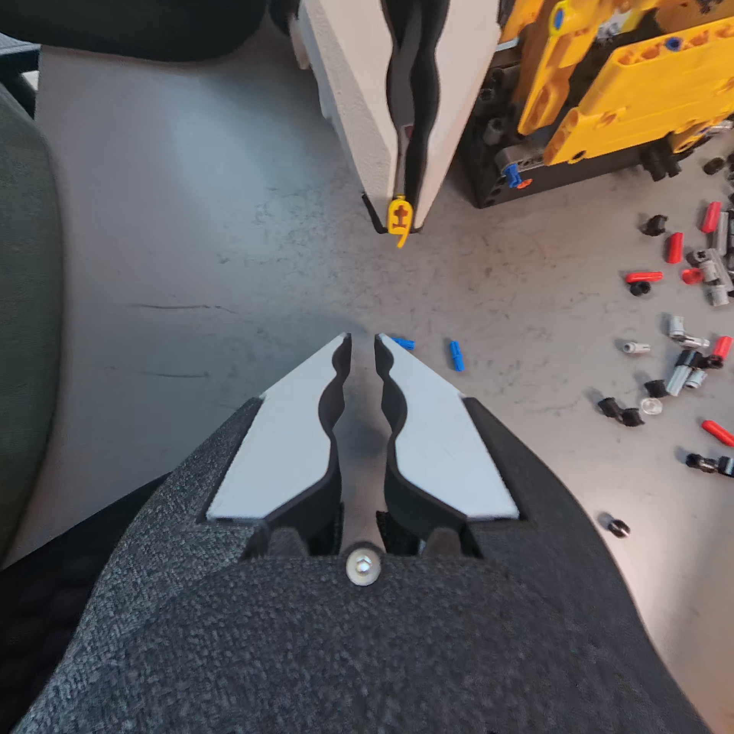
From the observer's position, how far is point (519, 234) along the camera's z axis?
6.56 inches

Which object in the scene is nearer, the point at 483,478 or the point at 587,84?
the point at 483,478

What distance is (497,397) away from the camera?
0.157 metres

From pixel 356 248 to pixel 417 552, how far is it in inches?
6.22

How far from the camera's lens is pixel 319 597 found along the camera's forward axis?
0.048 meters

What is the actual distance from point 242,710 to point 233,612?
0.011 metres

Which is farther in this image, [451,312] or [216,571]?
[451,312]

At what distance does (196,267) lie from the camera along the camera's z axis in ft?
0.559

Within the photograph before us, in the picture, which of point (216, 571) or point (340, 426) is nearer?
point (216, 571)

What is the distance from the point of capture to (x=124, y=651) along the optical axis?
0.139ft

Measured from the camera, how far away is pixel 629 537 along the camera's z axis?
0.147 metres

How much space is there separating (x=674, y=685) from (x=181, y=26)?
0.307 metres

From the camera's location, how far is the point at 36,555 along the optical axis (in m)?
0.139

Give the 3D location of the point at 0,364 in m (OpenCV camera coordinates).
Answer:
(-0.169, -0.001, 0.142)

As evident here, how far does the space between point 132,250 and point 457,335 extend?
18.5cm

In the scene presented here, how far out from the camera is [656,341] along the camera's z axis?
6.19 inches

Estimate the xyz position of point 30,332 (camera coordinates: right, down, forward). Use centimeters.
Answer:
(-16.8, -1.7, 15.3)

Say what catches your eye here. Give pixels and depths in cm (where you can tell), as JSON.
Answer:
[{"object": "blue pin", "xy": [403, 343]}, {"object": "table", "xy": [198, 238], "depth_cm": 17.2}]
